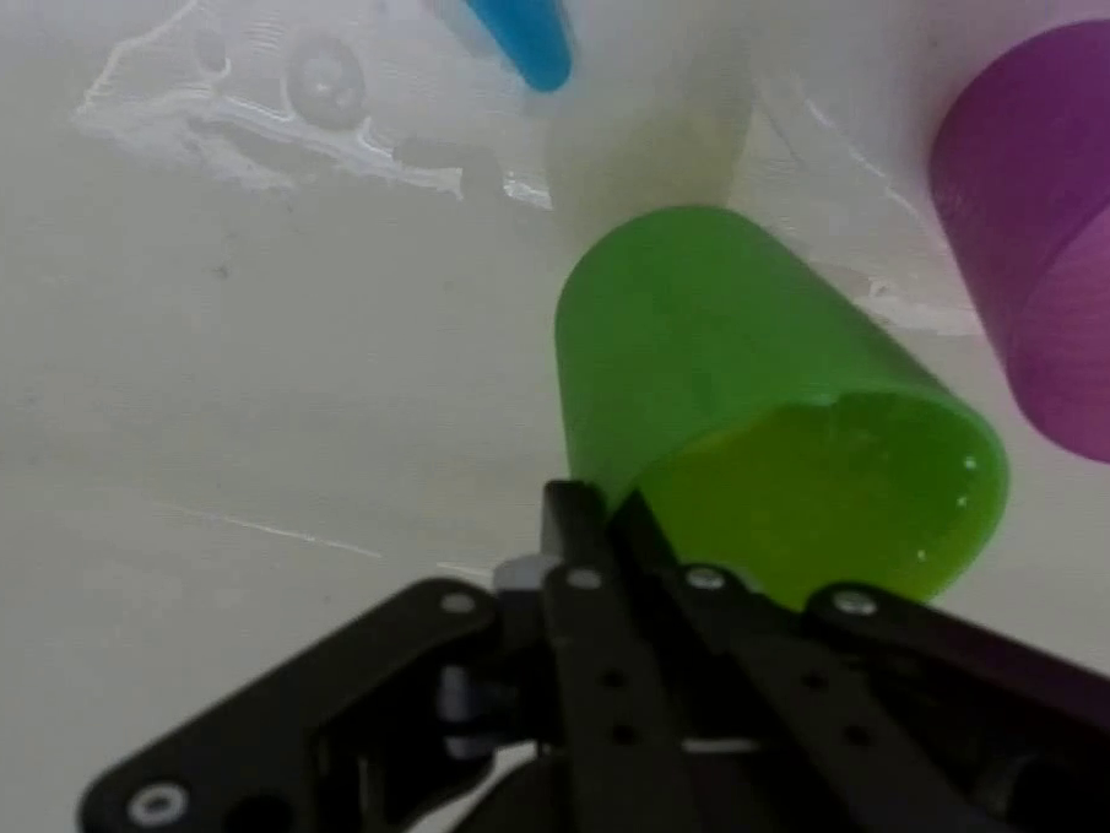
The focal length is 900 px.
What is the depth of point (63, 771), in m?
0.29
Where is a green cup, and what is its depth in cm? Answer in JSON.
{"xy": [736, 339], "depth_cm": 16.1}
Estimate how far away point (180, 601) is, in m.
0.32
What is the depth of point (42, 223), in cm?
26.4
